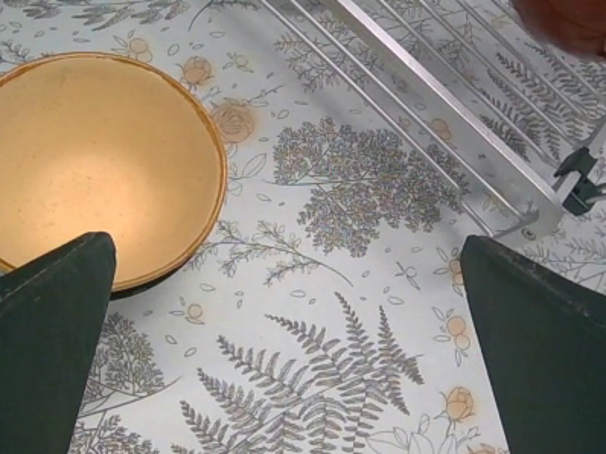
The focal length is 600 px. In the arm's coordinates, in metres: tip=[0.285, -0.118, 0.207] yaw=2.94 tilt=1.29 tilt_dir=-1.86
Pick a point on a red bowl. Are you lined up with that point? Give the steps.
Red bowl: at (600, 3)
Going straight down, the gripper lands at: (191, 343)
Gap right in the picture ≈ 0.134 m
Gap up in the picture ≈ 0.116 m
Picture right, in the arm's axes = (cos(yaw), sin(yaw)) = (cos(2.94), sin(2.94)) = (-0.980, 0.200)
Picture up, in the arm's axes = (-sin(yaw), cos(yaw)) = (-0.200, -0.980)
Move = gap right × picture right + gap up × picture up = 0.134 × (-0.980, 0.200) + 0.116 × (-0.200, -0.980) = (-0.155, -0.087) m
Target = tip + move = (0.285, -0.118) + (-0.155, -0.087) = (0.130, -0.205) m
Distance to move = √((-0.155)² + (-0.087)²) = 0.178 m
Lined up (within 0.02 m)? 0.178 ≥ 0.02, so no
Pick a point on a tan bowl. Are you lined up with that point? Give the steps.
Tan bowl: at (79, 143)
Going straight down, the gripper lands at: (191, 343)
Gap right in the picture ≈ -0.067 m
Gap up in the picture ≈ 0.088 m
Picture right, in the arm's axes = (cos(yaw), sin(yaw)) = (cos(2.94), sin(2.94)) = (-0.980, 0.200)
Picture up, in the arm's axes = (-sin(yaw), cos(yaw)) = (-0.200, -0.980)
Move = gap right × picture right + gap up × picture up = -0.067 × (-0.980, 0.200) + 0.088 × (-0.200, -0.980) = (0.048, -0.100) m
Target = tip + move = (0.285, -0.118) + (0.048, -0.100) = (0.333, -0.218) m
Distance to move = √(0.048² + (-0.100)²) = 0.111 m
Lined up (within 0.02 m)? 0.111 ≥ 0.02, so no
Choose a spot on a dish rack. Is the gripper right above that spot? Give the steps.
Dish rack: at (424, 37)
Going straight down, the gripper lands at: (191, 343)
Gap right in the picture ≈ 0.148 m
Gap up in the picture ≈ 0.215 m
Picture right, in the arm's axes = (cos(yaw), sin(yaw)) = (cos(2.94), sin(2.94)) = (-0.980, 0.200)
Picture up, in the arm's axes = (-sin(yaw), cos(yaw)) = (-0.200, -0.980)
Move = gap right × picture right + gap up × picture up = 0.148 × (-0.980, 0.200) + 0.215 × (-0.200, -0.980) = (-0.188, -0.181) m
Target = tip + move = (0.285, -0.118) + (-0.188, -0.181) = (0.097, -0.299) m
Distance to move = √((-0.188)² + (-0.181)²) = 0.261 m
Lined up (within 0.02 m)? 0.261 ≥ 0.02, so no
